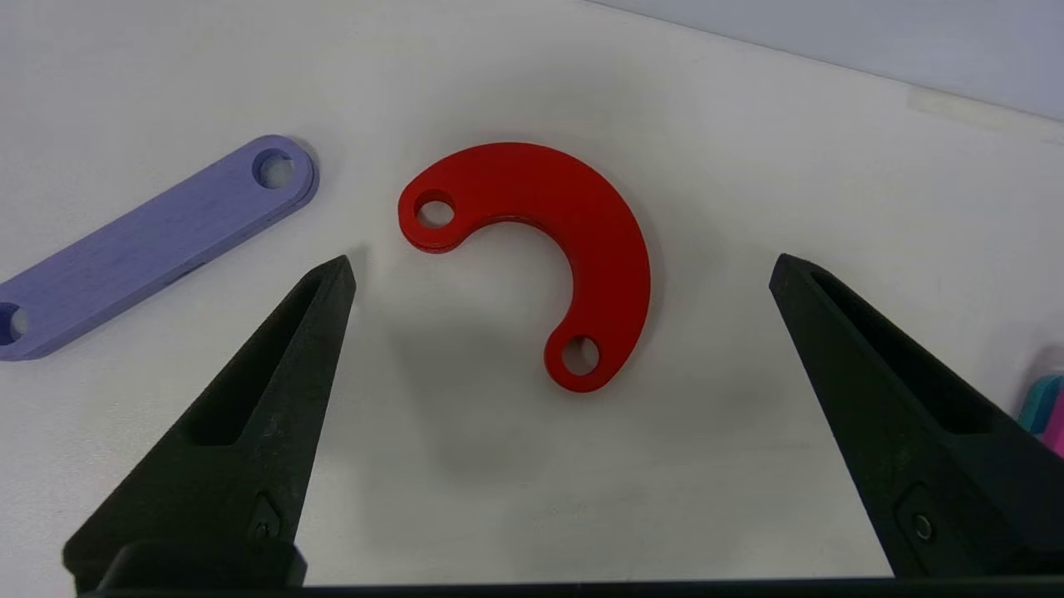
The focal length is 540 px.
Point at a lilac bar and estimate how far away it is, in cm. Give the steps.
Location: (157, 244)
Opposite edges: (129, 211), (171, 283)
Size in pixels = √((171 − 129)² + (283 − 211)²) = 83 px
Actual size ≈ 2.0 cm
Distance from the camera = focal length × actual size ÷ size in pixels = 540 × 2.0 ÷ 83 = 13.0 cm
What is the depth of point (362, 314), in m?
0.14
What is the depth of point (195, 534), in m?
0.06
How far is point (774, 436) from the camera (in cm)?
13.7
